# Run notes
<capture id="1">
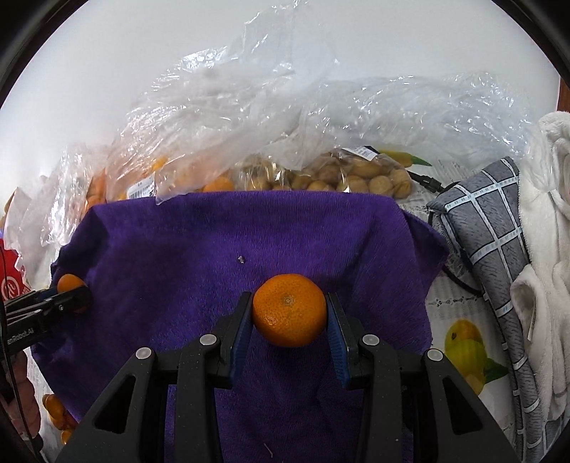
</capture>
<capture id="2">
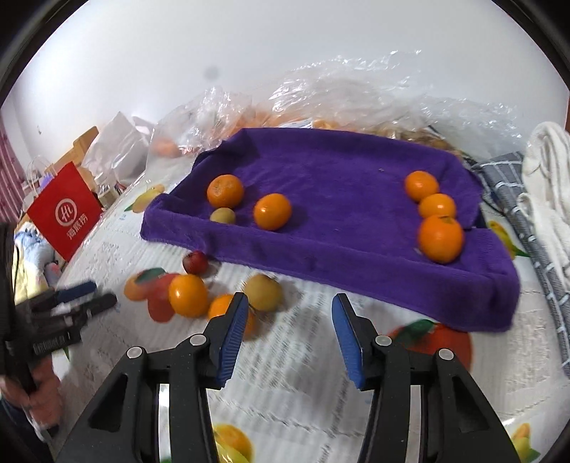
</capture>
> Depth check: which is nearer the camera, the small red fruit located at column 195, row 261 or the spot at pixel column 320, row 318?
The spot at pixel column 320, row 318
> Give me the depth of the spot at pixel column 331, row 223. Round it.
About 0.20 m
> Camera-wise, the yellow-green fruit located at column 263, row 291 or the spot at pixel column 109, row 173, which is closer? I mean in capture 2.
The yellow-green fruit located at column 263, row 291
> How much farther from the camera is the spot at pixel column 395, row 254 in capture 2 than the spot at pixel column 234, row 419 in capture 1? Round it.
0.08 m
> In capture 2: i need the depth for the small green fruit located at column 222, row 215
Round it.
About 0.20 m
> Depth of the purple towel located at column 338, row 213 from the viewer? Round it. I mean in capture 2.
About 0.21 m
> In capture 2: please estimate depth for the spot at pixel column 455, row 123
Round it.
About 0.20 m
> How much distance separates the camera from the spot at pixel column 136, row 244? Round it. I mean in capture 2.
About 0.23 m
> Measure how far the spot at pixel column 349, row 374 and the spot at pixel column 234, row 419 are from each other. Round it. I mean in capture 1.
About 0.08 m
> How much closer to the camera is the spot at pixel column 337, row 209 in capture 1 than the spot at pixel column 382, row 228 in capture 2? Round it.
0.05 m
